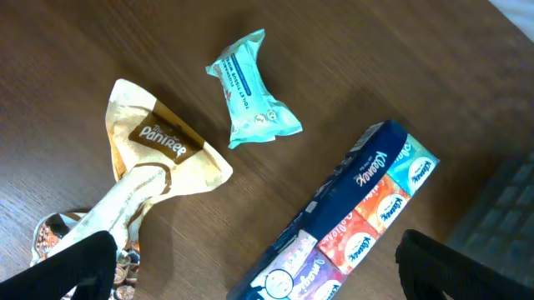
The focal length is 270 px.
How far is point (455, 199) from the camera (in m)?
0.356
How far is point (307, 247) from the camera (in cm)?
26.2
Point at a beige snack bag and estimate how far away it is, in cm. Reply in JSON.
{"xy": [169, 166], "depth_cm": 27.1}
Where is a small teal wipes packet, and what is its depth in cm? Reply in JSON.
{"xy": [262, 117], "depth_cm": 28.2}
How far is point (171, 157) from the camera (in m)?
0.270
